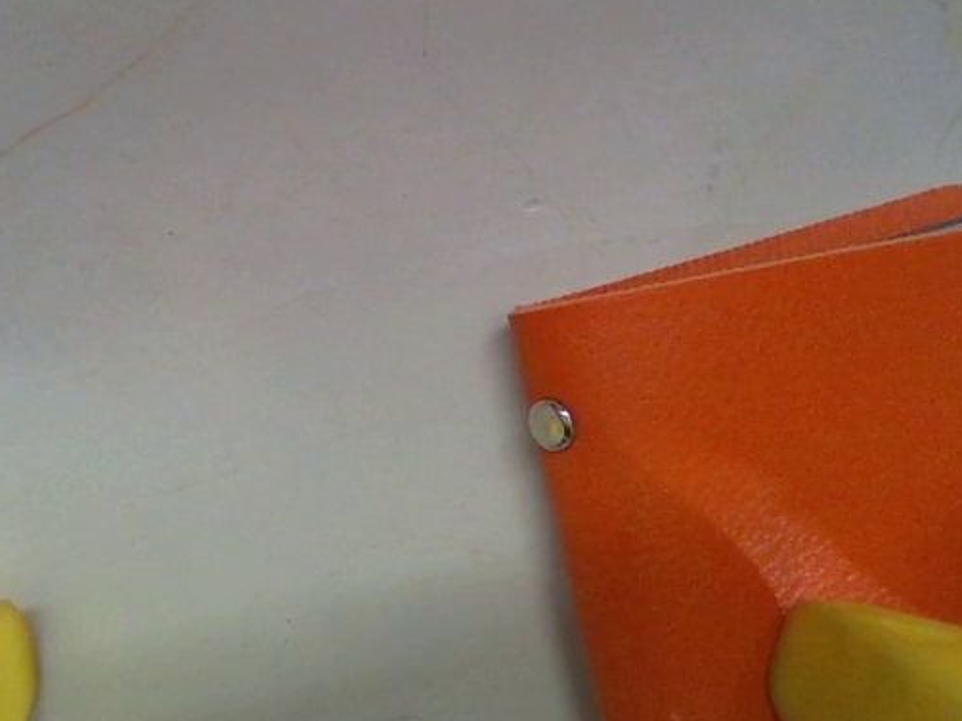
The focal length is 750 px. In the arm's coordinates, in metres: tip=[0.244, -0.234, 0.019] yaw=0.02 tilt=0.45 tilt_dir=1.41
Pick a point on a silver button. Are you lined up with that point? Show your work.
Silver button: at (551, 425)
Going straight down, the gripper lands at: (402, 624)
Gap right in the picture ≈ 0.017 m
Gap up in the picture ≈ 0.027 m
Picture right, in the arm's axes = (cos(yaw), sin(yaw)) = (cos(0.02), sin(0.02)) = (1.000, 0.020)
Picture up, in the arm's axes = (-sin(yaw), cos(yaw)) = (-0.020, 1.000)
Move = gap right × picture right + gap up × picture up = 0.017 × (1.000, 0.020) + 0.027 × (-0.020, 1.000) = (0.016, 0.027) m
New position = tip + move = (0.244, -0.234) + (0.016, 0.027) = (0.260, -0.207) m
Length of the move = √(0.016² + 0.027²) = 0.031 m
Lined up (within 0.02 m)? 0.031 ≥ 0.02, so no
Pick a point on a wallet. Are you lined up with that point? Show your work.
Wallet: at (785, 398)
Going straight down, the gripper lands at: (402, 624)
Gap right in the picture ≈ 0.045 m
Gap up in the picture ≈ 0.029 m
Picture right, in the arm's axes = (cos(yaw), sin(yaw)) = (cos(0.02), sin(0.02)) = (1.000, 0.020)
Picture up, in the arm's axes = (-sin(yaw), cos(yaw)) = (-0.020, 1.000)
Move = gap right × picture right + gap up × picture up = 0.045 × (1.000, 0.020) + 0.029 × (-0.020, 1.000) = (0.044, 0.030) m
New position = tip + move = (0.244, -0.234) + (0.044, 0.030) = (0.288, -0.204) m
Length of the move = √(0.044² + 0.030²) = 0.053 m
Lined up (within 0.02 m)? 0.053 ≥ 0.02, so no
